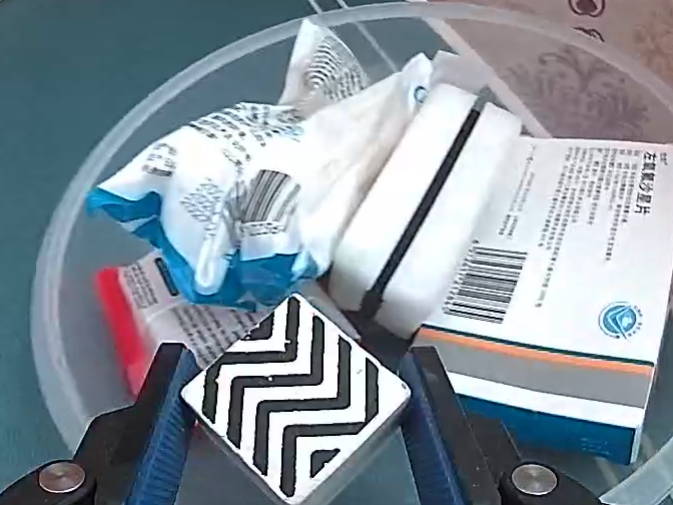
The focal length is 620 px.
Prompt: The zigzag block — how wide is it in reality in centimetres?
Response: 2.9

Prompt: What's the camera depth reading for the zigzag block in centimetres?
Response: 9.9

